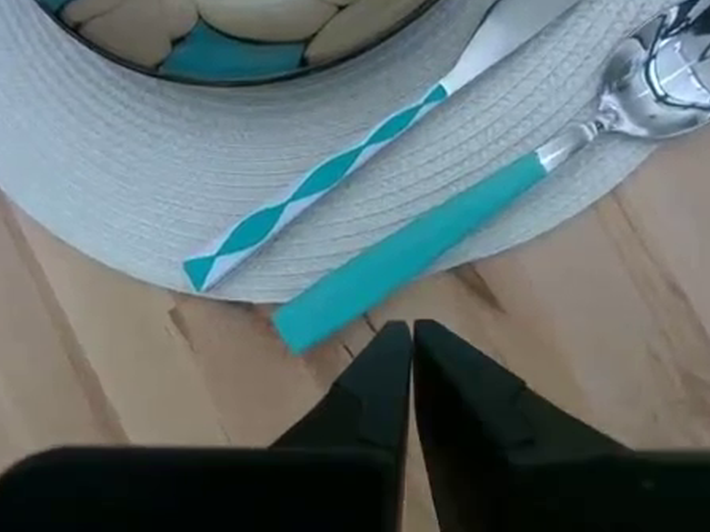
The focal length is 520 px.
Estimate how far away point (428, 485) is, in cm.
20.0
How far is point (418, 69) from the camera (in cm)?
18.5
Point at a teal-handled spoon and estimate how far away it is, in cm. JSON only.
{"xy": [690, 64], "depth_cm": 16.2}
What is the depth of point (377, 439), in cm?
5.9
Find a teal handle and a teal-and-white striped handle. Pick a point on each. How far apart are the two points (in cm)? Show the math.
Teal handle: at (385, 267), depth ~ 18.2 cm
Teal-and-white striped handle: at (251, 232), depth ~ 19.1 cm
Offset across the image ~ 5.1 cm
Depth offset = 19.1 - 18.2 = 0.9 cm
Straight-line distance = sqrt(offset across the image**2 + depth offset**2) = sqrt(5.1**2 + 0.9**2) = 5.2 cm
